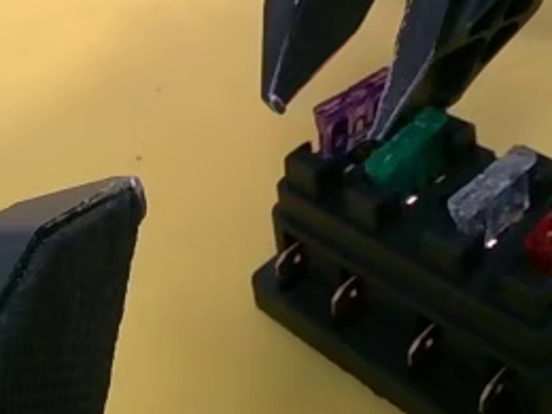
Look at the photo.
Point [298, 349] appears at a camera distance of 16.4 cm.
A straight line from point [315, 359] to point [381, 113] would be 4.8 cm long.
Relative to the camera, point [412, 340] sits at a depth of 14.7 cm.
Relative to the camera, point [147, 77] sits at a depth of 25.1 cm.
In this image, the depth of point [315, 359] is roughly 16.2 cm.
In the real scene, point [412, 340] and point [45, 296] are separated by 8.4 cm, point to point.
